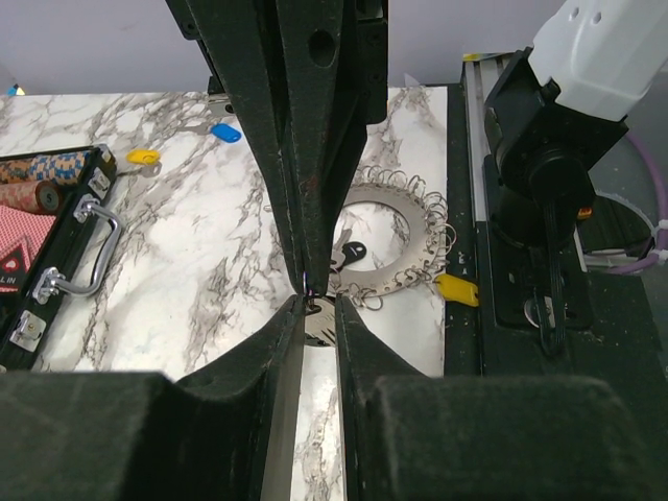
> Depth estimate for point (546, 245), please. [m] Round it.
0.34 meters.
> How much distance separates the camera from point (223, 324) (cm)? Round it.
35 centimeters.
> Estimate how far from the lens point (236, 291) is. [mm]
371 millimeters.
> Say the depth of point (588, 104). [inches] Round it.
9 inches.
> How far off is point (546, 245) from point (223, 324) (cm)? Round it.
28 centimeters.
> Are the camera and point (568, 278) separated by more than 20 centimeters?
Yes.
